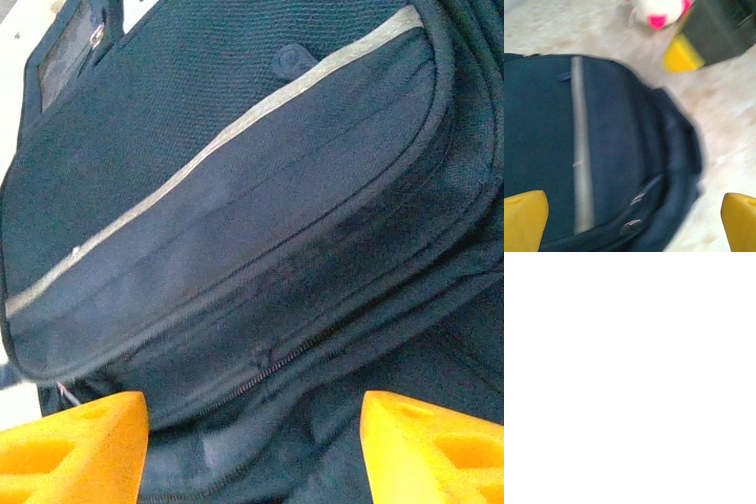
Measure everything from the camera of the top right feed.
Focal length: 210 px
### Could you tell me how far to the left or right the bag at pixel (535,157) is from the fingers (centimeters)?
About 9.6 centimeters to the left.

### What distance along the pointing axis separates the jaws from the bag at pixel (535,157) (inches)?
Approx. 3.8 inches.

